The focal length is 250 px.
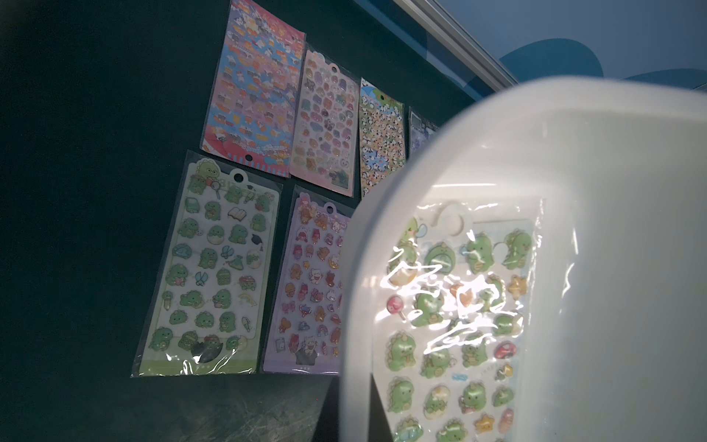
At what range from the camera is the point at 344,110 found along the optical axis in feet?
1.219

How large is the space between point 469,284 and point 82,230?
11.54 inches

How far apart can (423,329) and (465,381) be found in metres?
0.041

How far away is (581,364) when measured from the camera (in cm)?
12.7

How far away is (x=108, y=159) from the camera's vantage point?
0.724ft

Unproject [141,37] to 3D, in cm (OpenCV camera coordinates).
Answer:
(-21.0, -18.8, 25.0)

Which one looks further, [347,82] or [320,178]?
[347,82]

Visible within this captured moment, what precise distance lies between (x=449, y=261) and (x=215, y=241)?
227 mm

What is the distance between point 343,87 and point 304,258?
0.835 ft

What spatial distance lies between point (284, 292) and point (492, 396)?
0.691ft

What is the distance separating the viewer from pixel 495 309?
0.132 meters

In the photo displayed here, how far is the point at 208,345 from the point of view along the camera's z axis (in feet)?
0.767

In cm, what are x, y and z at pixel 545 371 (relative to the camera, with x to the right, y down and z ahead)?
(10.9, 7.1, 13.7)

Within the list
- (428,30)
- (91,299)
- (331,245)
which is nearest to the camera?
(91,299)

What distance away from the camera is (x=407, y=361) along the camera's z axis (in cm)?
11.8

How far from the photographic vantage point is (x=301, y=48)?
1.143ft

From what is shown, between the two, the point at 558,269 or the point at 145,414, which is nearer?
the point at 558,269

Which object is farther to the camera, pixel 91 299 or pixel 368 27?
pixel 368 27

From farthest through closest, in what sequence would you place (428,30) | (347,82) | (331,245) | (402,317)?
(428,30) > (347,82) > (331,245) > (402,317)

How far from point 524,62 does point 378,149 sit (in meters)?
0.414

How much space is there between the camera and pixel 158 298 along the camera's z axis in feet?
0.724

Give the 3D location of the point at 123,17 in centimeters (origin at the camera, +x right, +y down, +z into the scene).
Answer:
(-22.4, -20.2, 24.5)

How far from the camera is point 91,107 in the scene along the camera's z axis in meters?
0.221
